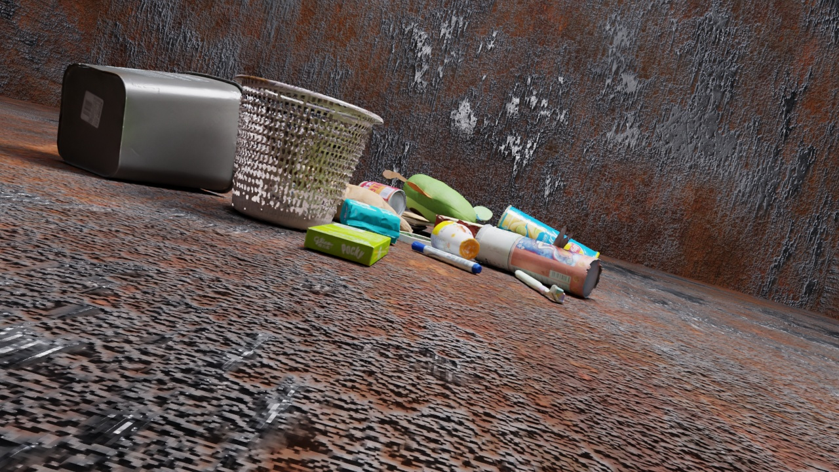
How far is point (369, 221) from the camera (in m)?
1.01
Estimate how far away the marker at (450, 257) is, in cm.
96.0
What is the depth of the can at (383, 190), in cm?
126.0
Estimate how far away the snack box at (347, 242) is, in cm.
79.1
